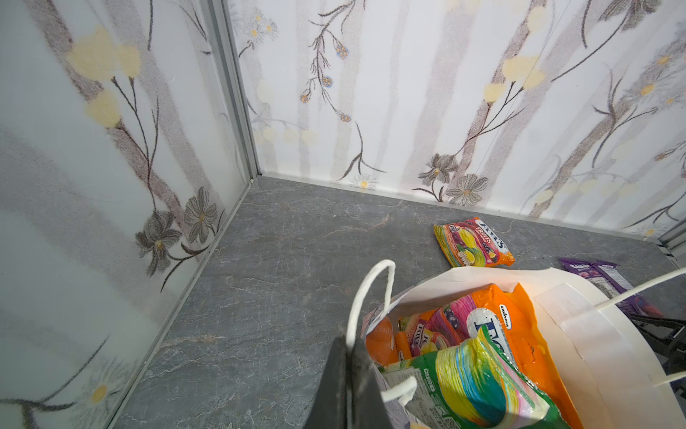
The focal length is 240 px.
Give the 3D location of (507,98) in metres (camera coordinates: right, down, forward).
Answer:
(0.325, -0.218, 0.490)

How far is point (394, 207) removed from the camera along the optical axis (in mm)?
620

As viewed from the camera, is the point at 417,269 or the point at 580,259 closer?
the point at 417,269

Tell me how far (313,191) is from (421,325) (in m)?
0.406

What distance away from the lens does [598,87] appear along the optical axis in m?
0.460

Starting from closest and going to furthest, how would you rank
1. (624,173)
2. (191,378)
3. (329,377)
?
(329,377) < (191,378) < (624,173)

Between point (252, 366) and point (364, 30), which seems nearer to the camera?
point (252, 366)

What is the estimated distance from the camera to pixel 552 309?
256 millimetres

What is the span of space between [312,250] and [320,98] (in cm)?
30.6

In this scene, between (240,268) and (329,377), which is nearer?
(329,377)

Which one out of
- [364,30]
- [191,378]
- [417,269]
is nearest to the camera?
[191,378]

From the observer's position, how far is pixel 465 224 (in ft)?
1.833

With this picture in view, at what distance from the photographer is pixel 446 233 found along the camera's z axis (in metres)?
0.538

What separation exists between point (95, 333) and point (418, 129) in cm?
62.7

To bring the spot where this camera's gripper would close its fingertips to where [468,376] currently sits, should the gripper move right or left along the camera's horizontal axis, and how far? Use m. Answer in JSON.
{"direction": "right", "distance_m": 0.096}

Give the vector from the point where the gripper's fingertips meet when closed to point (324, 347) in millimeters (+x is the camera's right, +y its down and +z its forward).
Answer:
(-39, 158, 298)

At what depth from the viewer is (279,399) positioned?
345 millimetres

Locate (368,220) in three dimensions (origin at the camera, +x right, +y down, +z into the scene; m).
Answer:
(0.049, 0.018, 0.579)

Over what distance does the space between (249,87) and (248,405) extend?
53.9 centimetres

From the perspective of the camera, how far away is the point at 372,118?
1.764ft

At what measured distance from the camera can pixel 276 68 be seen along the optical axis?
482 mm

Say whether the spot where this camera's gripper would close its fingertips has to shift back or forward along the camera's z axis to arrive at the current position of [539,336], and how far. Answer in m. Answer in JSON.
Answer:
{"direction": "forward", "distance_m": 0.140}

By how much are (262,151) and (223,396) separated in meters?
0.481

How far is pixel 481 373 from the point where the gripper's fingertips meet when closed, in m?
0.152

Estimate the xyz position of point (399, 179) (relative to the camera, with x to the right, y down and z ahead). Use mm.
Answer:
(136, -81, 636)

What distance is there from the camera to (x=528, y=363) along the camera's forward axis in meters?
0.230

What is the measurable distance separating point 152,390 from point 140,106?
36.8cm
